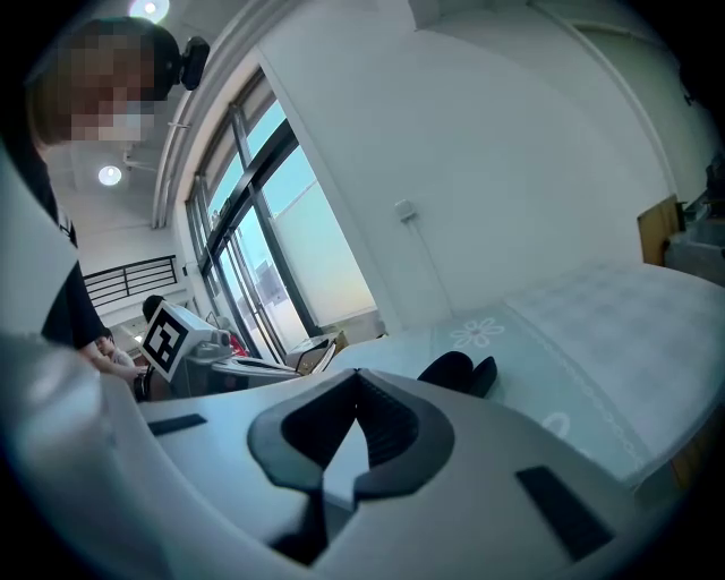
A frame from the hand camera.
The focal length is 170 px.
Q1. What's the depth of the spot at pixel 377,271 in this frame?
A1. 93.0 centimetres

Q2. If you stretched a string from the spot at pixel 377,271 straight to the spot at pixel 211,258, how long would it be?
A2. 295.9 centimetres

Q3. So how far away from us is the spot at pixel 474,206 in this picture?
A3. 65.7 centimetres

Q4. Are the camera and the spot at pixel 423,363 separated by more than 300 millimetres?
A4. Yes

